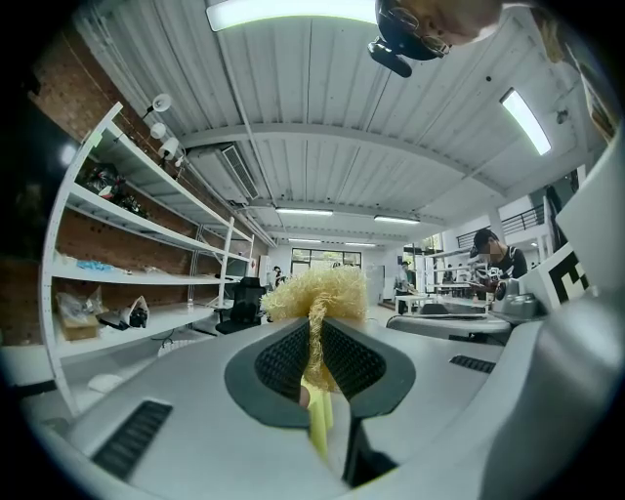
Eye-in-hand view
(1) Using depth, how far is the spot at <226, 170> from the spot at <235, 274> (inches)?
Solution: 82.0 inches
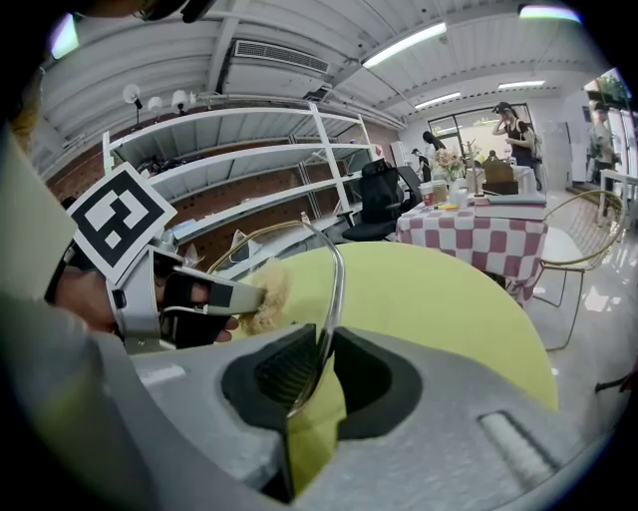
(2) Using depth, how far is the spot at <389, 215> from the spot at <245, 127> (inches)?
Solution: 70.6 inches
